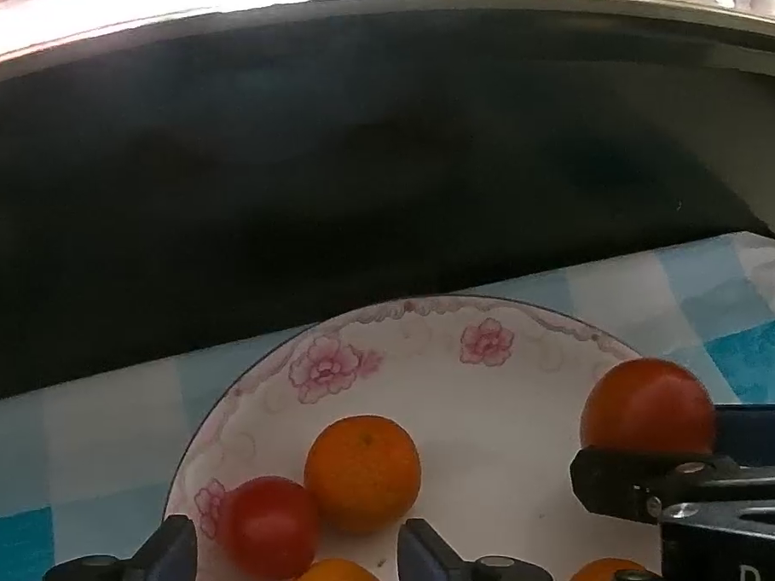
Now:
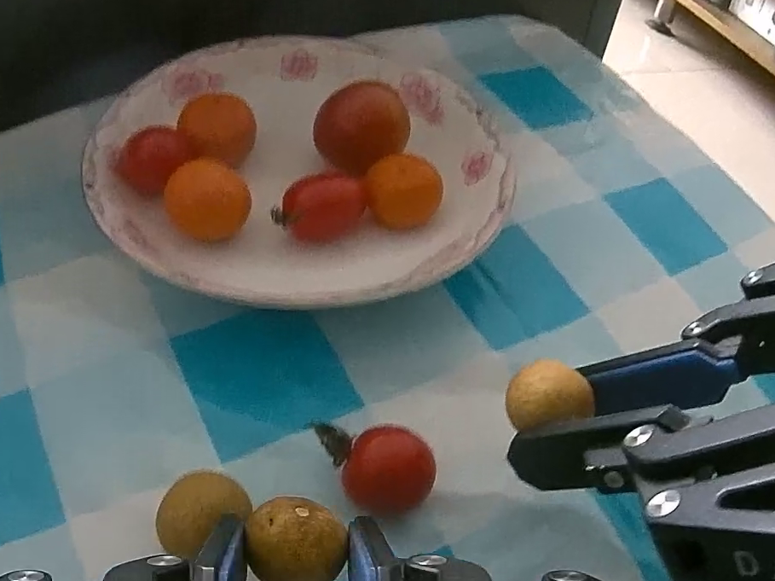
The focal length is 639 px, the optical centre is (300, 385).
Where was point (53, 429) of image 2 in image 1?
out of view
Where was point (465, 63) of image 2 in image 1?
[690, 317]
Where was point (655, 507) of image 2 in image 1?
on the gripper
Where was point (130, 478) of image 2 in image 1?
out of view
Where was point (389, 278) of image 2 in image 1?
out of view
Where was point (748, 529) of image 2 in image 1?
on the gripper
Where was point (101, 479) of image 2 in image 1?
out of view
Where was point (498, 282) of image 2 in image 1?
out of view
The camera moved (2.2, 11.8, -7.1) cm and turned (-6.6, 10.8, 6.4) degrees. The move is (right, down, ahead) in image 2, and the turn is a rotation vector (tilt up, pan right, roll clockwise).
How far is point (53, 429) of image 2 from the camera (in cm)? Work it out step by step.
In image 1: out of view, so can't triangulate
Depth ~ 21.3 cm
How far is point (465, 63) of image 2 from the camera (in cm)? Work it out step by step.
In image 1: (690, 317)
Lens distortion: too large to triangulate
Depth ~ 34.2 cm
